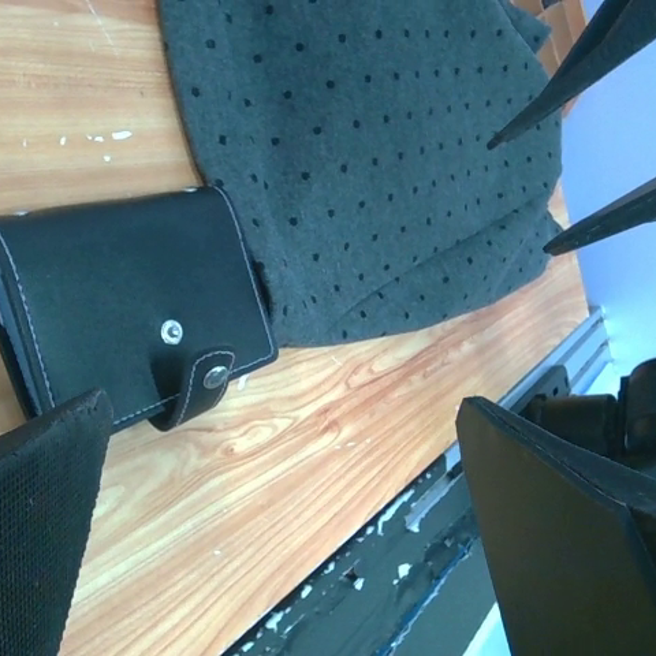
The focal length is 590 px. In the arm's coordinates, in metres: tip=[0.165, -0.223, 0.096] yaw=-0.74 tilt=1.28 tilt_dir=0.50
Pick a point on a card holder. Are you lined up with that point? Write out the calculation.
Card holder: pixel (122, 294)
Going straight down, the gripper lands at: (128, 424)
Gap right in the picture ≈ -0.008 m
Gap up in the picture ≈ 0.043 m
Picture right, in the arm's axes = (cos(yaw), sin(yaw)) = (cos(-0.74), sin(-0.74)) = (0.738, -0.674)
Picture up, in the arm's axes = (-sin(yaw), cos(yaw)) = (0.674, 0.738)
Move = gap right × picture right + gap up × picture up = -0.008 × (0.738, -0.674) + 0.043 × (0.674, 0.738) = (0.023, 0.037) m
Target = tip + move = (0.165, -0.223) + (0.023, 0.037) = (0.188, -0.186) m
Distance to move = √(0.023² + 0.037²) = 0.044 m
Lined up (within 0.02 m)? 0.044 ≥ 0.02, so no
